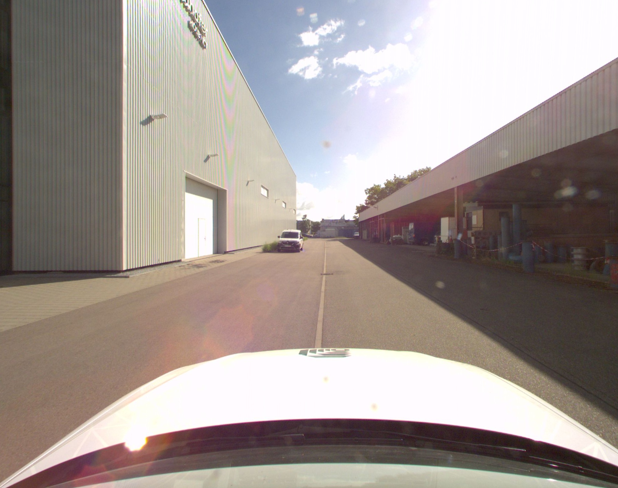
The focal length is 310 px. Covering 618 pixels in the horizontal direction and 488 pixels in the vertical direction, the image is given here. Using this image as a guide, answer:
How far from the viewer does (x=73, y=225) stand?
1087 centimetres

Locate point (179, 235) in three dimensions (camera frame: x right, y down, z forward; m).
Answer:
(-6.05, -0.43, 14.81)

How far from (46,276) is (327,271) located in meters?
9.78

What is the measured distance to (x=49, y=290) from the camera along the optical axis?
8.23 meters

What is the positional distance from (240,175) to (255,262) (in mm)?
11207

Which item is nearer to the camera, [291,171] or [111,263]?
[111,263]

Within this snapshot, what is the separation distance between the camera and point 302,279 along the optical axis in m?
10.7

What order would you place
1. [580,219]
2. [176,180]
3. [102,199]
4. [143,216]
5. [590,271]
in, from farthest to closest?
1. [580,219]
2. [176,180]
3. [143,216]
4. [102,199]
5. [590,271]

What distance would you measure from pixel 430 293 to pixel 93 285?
9030 mm

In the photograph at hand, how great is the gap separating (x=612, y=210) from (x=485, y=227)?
8.75m

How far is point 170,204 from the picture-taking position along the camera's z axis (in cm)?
1403

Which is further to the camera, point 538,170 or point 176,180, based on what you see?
point 538,170

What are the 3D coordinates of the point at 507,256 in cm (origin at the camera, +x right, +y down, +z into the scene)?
(848, 54, 1292)

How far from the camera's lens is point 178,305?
6.62 m

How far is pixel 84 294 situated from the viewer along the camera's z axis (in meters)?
7.57

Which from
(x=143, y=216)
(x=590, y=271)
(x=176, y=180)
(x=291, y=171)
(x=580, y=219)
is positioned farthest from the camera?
(x=291, y=171)

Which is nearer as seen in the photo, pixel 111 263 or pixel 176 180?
pixel 111 263

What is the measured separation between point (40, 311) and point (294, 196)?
197ft

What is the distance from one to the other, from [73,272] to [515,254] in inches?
661

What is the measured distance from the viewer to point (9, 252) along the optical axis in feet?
35.8

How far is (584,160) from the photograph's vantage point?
1594cm

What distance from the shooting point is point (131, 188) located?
440 inches

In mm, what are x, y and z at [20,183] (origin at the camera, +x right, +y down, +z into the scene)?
(-9919, -2074, 10991)
